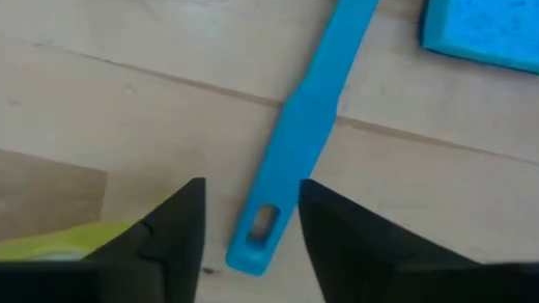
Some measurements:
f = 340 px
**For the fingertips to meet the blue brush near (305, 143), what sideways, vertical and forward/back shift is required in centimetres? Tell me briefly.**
Travel 2.5 cm right, 0.1 cm up and 3.8 cm forward.

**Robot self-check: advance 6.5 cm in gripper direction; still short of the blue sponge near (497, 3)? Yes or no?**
no

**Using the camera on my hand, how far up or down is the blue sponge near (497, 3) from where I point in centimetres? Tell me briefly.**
5.8 cm up relative to the gripper axis.

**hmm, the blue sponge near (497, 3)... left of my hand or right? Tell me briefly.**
That's right.

